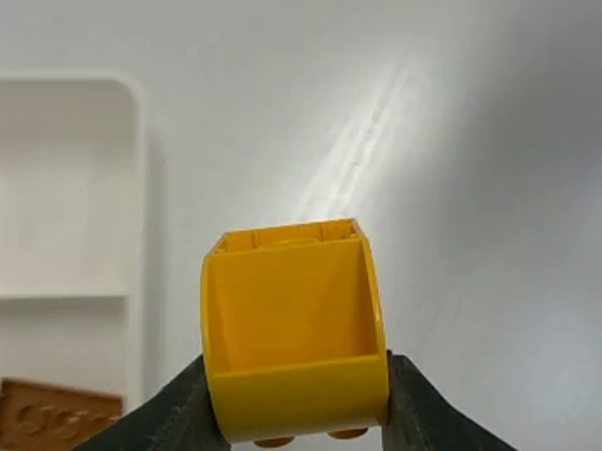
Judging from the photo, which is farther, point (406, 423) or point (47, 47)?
point (47, 47)

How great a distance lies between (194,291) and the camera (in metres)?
0.320

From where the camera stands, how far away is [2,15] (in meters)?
0.346

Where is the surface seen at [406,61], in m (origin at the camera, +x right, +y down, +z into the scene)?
(0.055, -0.084, 0.346)

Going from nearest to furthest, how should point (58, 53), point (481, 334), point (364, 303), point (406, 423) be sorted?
point (406, 423), point (364, 303), point (481, 334), point (58, 53)

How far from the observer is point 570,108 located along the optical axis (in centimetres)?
34.3

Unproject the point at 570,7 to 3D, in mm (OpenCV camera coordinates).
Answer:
(145, -116, 355)

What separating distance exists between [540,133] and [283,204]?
138mm

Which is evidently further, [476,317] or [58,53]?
[58,53]

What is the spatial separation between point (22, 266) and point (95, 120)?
0.078 metres

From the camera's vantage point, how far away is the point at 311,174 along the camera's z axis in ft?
1.092

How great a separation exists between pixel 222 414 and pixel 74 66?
0.879 feet

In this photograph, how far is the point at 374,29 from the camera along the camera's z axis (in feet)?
1.146

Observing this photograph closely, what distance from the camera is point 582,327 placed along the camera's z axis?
0.320 meters

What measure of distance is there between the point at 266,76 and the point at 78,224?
0.118 metres

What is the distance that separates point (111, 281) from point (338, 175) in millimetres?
122

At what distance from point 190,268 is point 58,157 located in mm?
85

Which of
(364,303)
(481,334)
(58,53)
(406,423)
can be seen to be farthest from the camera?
(58,53)

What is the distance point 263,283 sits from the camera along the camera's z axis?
12.7 cm

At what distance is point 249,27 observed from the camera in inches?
13.69

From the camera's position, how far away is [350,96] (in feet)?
1.120

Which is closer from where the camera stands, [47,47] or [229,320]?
[229,320]

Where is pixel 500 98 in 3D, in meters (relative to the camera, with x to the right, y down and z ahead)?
(0.104, -0.066, 0.343)
